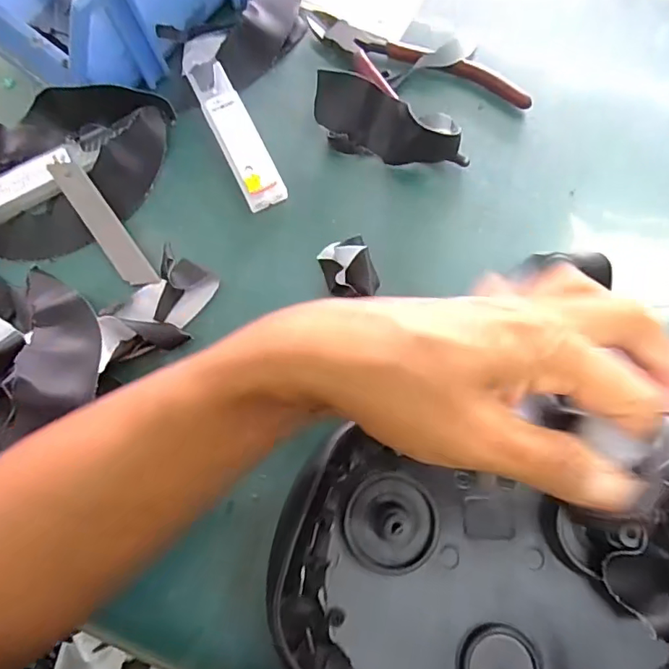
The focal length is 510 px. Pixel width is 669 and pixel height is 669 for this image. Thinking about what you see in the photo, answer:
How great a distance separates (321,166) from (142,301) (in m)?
0.140

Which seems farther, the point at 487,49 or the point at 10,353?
the point at 487,49

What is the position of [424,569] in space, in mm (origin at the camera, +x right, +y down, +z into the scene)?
(39, 101, 226)

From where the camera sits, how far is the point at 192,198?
1.095 feet

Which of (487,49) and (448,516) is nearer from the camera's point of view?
(448,516)

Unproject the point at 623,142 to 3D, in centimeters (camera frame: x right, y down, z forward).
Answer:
(18.7, -12.5, 32.5)

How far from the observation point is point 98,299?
11.98 inches

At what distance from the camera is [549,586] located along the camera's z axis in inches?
8.74

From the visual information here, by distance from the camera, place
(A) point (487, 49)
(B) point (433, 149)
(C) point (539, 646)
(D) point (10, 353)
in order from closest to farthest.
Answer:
(C) point (539, 646) → (D) point (10, 353) → (B) point (433, 149) → (A) point (487, 49)

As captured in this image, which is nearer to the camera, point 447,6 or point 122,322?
point 122,322

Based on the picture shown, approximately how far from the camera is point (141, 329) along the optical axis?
0.296 metres

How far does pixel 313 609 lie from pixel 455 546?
2.63 inches

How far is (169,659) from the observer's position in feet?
0.847

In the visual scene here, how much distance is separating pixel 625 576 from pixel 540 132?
0.259 meters

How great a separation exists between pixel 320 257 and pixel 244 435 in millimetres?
146

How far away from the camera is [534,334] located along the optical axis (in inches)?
6.29

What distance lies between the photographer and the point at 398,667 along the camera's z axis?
0.705 feet

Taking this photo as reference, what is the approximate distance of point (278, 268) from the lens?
31.5 cm

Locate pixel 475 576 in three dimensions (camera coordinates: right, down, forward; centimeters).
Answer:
(6.1, 10.4, 22.5)

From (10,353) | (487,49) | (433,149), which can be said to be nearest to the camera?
(10,353)

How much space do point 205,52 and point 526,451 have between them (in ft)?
1.096

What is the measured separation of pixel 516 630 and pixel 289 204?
254 millimetres

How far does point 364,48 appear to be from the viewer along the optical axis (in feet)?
1.123
